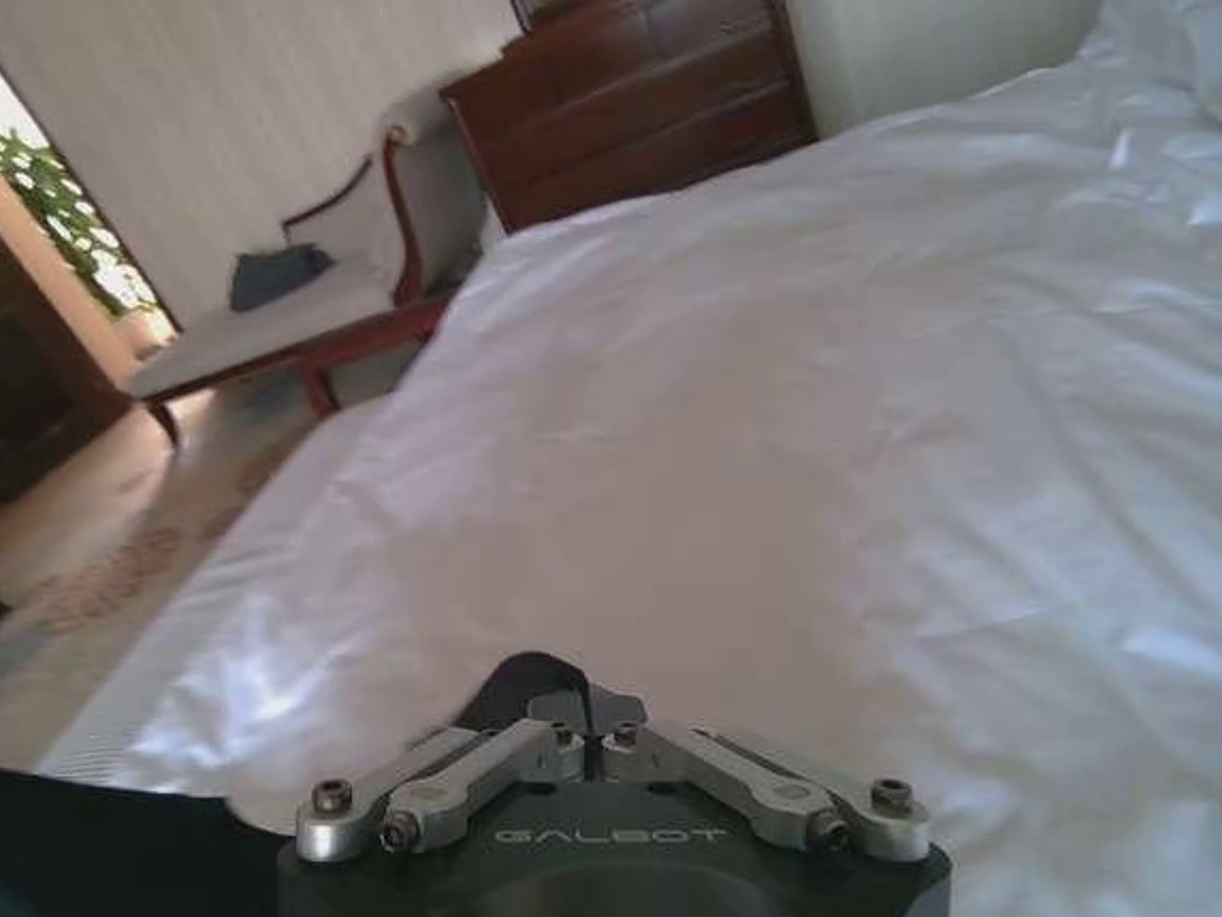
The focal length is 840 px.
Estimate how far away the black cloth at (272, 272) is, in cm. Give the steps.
Real size ≈ 43.7 cm
Edge pixels: (231, 287), (328, 254)
Size in pixels = sqrt((328 - 231)^2 + (287 - 254)^2) = 102 px
Depth = focal length * real size / size in pixels = 840 * 43.7 / 102 = 359.9 cm
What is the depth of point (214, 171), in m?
3.64
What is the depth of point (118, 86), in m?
3.51
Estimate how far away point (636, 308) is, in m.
1.06
